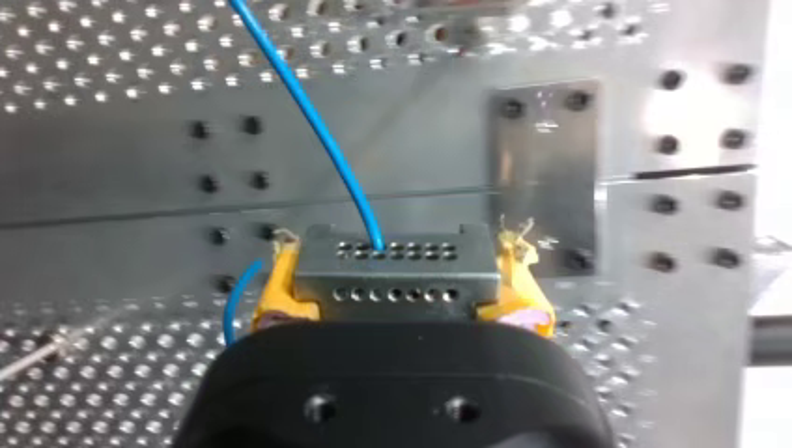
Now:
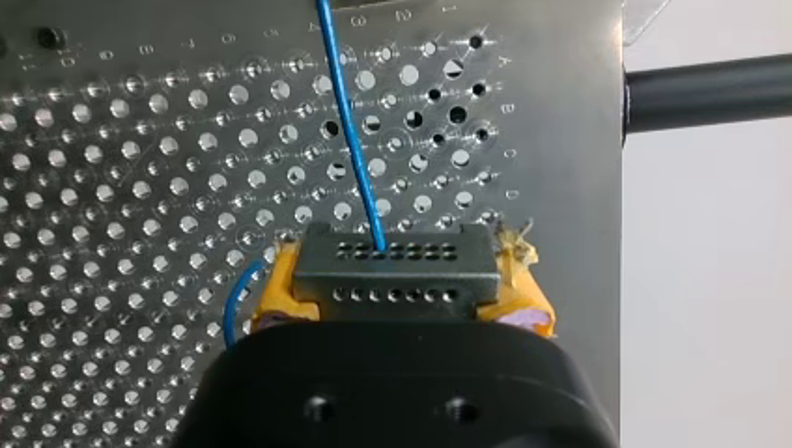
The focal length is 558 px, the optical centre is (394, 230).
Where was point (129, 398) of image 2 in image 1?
out of view
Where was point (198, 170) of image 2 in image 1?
hidden
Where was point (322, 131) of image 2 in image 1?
hidden
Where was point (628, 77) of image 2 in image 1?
[757, 320]
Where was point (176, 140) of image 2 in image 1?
hidden
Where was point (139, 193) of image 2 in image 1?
hidden
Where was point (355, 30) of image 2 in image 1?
hidden
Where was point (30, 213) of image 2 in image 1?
hidden
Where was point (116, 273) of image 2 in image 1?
out of view
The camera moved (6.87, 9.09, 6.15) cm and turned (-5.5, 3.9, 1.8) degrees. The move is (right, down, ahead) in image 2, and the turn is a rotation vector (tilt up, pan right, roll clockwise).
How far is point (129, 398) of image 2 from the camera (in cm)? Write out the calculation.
In image 1: out of view, so can't triangulate
Depth ≈ 33.2 cm
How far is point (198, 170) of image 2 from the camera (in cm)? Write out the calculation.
In image 1: hidden, so can't triangulate
Depth ≈ 27.9 cm
